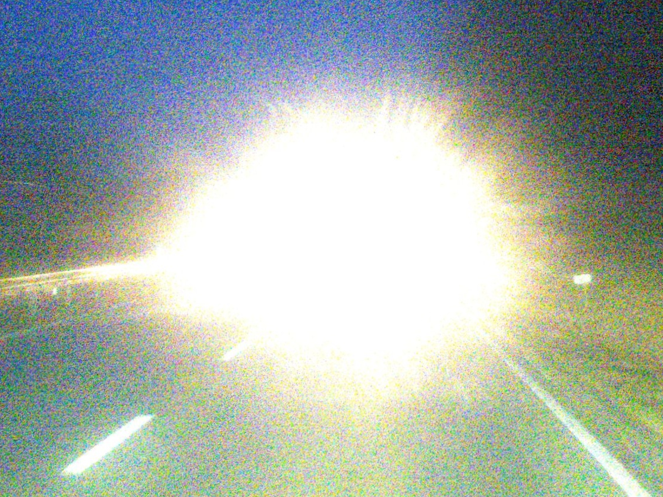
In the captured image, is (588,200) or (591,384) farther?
(588,200)

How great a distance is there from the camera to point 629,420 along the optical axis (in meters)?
16.1

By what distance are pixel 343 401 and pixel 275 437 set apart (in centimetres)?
395

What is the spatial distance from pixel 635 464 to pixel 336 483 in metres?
2.27

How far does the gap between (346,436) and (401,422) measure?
3.89ft

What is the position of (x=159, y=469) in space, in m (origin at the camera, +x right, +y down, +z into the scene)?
(-1.08, 1.38, 12.85)

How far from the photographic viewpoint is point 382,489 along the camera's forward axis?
12.1 meters

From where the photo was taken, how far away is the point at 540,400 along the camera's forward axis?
59.0 ft

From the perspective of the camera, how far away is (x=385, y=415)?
17.0 m

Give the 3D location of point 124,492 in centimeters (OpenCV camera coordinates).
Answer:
(-120, 141, 1192)

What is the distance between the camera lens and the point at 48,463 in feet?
43.5

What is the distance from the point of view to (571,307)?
3680 cm

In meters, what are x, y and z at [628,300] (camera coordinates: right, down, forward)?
(4.81, 0.83, 32.77)

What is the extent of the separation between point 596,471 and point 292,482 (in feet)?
7.03

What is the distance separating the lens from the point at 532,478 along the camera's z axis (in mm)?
12758

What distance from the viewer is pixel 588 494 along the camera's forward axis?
473 inches

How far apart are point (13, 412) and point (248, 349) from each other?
30.2 ft

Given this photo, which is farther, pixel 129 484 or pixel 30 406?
pixel 30 406

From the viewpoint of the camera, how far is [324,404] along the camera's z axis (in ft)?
61.3

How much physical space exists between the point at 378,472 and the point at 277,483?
78 centimetres

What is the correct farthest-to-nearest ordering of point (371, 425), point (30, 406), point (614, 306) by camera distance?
1. point (614, 306)
2. point (30, 406)
3. point (371, 425)

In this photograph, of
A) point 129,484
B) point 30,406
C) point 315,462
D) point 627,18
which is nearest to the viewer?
point 129,484

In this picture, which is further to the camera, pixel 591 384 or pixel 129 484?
pixel 591 384
